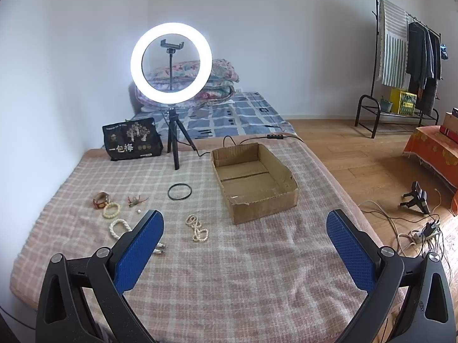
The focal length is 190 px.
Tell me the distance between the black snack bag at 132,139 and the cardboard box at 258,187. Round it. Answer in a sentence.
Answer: Measured in 3D, the distance from the black snack bag at 132,139 to the cardboard box at 258,187 is 50 centimeters.
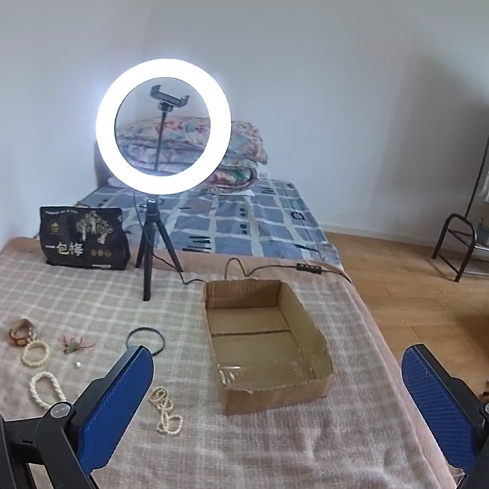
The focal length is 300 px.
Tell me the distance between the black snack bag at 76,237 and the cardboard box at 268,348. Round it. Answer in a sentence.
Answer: Measured in 3D, the distance from the black snack bag at 76,237 to the cardboard box at 268,348 is 50 centimeters.
